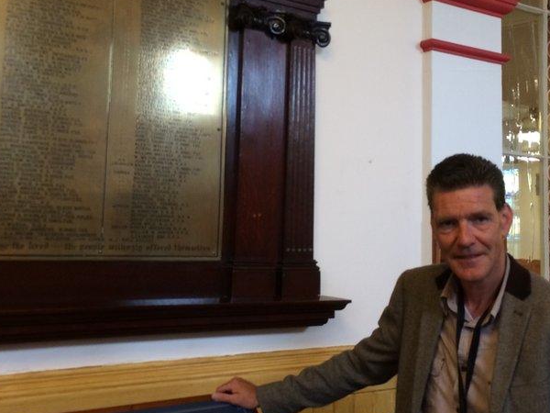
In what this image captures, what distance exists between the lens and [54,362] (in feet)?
6.40

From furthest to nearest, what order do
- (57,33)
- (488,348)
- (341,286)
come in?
(341,286) > (57,33) > (488,348)

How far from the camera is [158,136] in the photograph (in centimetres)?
216

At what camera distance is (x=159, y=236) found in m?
2.14

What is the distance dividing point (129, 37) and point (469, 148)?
5.26 feet

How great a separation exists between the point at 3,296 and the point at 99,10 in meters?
1.00

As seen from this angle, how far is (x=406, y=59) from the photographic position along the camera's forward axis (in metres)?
2.71

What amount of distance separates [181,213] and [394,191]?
3.22ft

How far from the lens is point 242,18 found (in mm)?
2280

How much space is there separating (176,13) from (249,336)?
1.24m

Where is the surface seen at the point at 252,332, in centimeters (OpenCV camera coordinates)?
(-9, 48, 228)

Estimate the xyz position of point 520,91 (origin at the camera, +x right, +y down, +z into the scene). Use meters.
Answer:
(1.42, -0.67, 3.39)

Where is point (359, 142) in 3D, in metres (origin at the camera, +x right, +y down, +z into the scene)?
(0.37, -0.27, 2.55)

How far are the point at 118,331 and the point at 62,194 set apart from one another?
490mm

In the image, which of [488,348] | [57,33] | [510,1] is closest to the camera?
[488,348]

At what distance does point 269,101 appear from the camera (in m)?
2.34

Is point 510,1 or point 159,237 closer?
point 159,237

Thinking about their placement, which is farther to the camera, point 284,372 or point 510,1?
point 510,1

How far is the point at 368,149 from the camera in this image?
2.57 metres

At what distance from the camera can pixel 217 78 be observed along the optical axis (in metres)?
2.28

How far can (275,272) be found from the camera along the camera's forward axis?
2284mm

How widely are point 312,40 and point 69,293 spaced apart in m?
1.33

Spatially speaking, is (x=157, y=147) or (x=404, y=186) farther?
(x=404, y=186)
